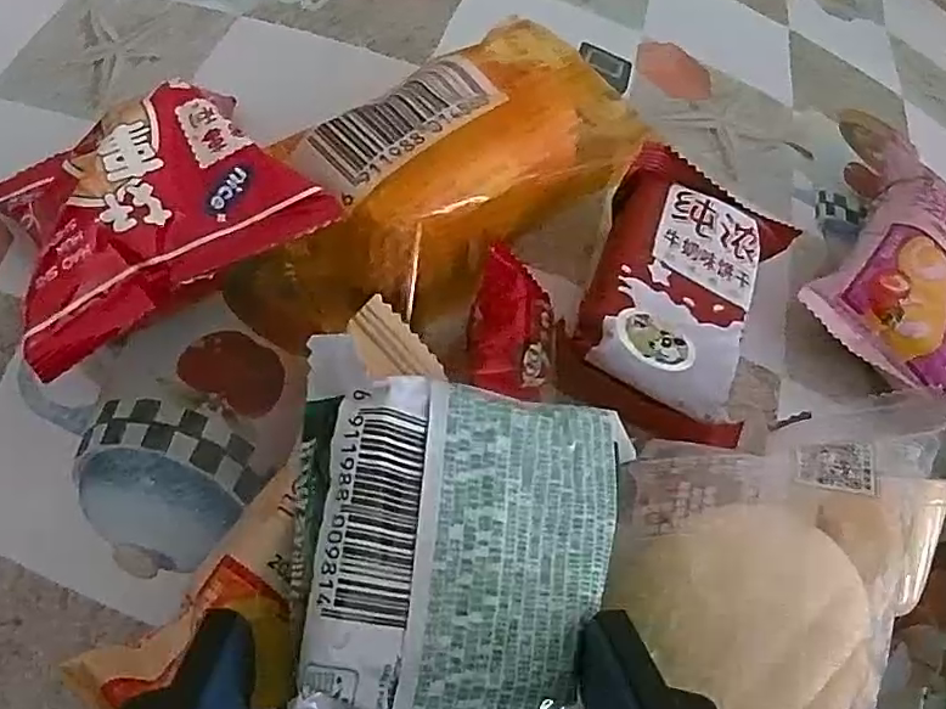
After a 180-degree roll of the camera about its lens axis, is the small pink packet at (902,299) pictured to the left or right of the barcode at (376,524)?
left

Trimming the picture strip by strip from its bottom, does the small pink packet at (902,299) survive longer than the barcode?
yes

Seen from the camera, does reaching the barcode from its right put the hand between the small pink packet at (902,299) and the barcode?
yes

Suppose the barcode and the small pink packet at (902,299) traded spots. Would the barcode then be nearer the camera than the small pink packet at (902,299)?
no

